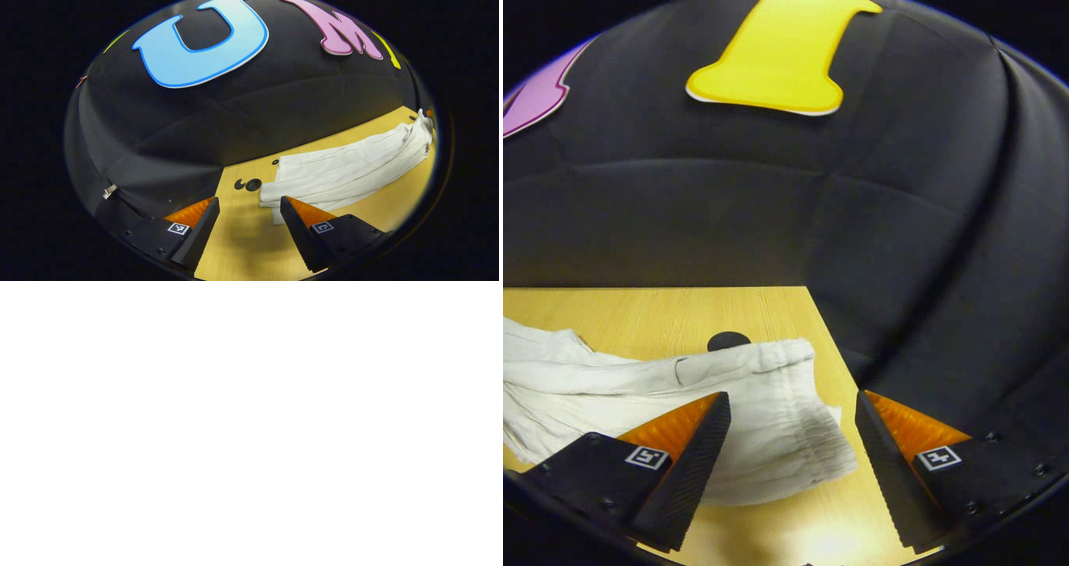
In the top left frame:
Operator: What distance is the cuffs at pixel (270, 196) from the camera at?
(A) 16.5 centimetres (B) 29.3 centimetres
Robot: (B) 29.3 centimetres
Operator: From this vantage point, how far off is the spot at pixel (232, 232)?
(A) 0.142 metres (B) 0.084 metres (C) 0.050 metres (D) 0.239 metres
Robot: (D) 0.239 metres
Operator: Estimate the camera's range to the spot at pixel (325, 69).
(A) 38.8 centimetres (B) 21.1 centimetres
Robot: (B) 21.1 centimetres
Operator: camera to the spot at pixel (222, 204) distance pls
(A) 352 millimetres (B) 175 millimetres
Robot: (A) 352 millimetres
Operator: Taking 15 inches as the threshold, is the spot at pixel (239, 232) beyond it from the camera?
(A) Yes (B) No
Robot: (B) No
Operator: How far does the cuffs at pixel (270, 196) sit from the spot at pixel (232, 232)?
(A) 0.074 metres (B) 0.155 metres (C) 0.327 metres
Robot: (B) 0.155 metres
